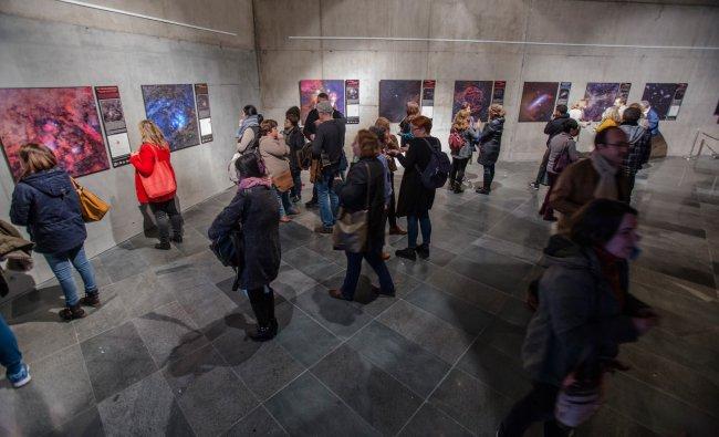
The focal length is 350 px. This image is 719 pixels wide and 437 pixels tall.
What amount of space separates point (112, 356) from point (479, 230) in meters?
5.22

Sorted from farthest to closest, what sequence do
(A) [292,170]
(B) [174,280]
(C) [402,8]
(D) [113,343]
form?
(C) [402,8] > (A) [292,170] > (B) [174,280] > (D) [113,343]

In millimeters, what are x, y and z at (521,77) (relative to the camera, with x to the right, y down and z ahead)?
(4600, -3988, 10000)

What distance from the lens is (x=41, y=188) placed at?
3.24 m

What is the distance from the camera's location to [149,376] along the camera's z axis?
306 centimetres

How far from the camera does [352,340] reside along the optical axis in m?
3.47

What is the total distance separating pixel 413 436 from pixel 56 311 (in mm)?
4033

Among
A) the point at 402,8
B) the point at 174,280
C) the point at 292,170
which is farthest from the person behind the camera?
the point at 402,8

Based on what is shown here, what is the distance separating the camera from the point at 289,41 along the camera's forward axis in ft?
28.7

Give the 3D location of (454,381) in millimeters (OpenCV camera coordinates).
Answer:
(802, 1379, 2988)

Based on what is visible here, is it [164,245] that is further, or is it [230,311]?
[164,245]

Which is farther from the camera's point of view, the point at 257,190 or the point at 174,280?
the point at 174,280

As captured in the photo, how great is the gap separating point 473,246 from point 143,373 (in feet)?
14.5

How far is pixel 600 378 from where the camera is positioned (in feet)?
5.91

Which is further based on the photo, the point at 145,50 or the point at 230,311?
the point at 145,50

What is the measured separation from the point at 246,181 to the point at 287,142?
3666mm

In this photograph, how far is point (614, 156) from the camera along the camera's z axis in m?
3.03

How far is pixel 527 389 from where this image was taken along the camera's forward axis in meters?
2.90

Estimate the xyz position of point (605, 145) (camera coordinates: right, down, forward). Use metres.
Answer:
(2.13, -0.63, 3.05)

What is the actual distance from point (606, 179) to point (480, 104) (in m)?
7.78

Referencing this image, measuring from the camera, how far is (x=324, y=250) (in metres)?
5.28

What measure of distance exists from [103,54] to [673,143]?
1537 cm

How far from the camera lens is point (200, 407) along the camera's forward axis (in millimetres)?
2768
